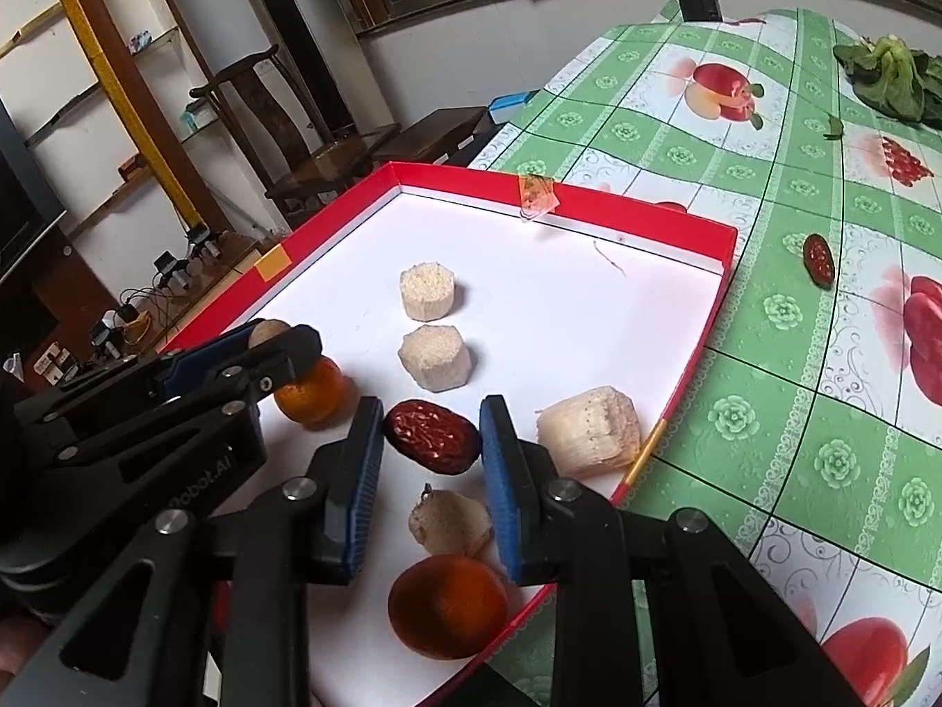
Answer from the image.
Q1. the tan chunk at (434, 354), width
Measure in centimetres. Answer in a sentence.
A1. The tan chunk at (434, 354) measures 2.6 cm across.

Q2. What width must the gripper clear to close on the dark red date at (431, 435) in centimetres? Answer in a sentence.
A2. The dark red date at (431, 435) measures 1.6 cm across.

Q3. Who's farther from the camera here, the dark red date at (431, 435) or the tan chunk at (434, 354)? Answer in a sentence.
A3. Ranking the dark red date at (431, 435) and the tan chunk at (434, 354) by depth, the farther comes out as the tan chunk.

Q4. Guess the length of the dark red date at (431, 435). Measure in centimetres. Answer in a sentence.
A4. The estimated length of the dark red date at (431, 435) is 2.6 cm.

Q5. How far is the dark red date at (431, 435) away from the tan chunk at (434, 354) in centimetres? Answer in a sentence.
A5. A straight line from the dark red date at (431, 435) to the tan chunk at (434, 354) would be 7.0 cm long.

